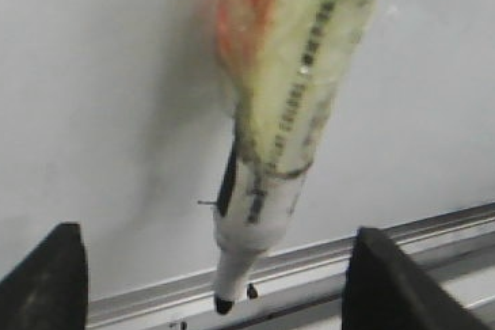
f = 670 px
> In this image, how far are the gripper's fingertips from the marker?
4.7 cm
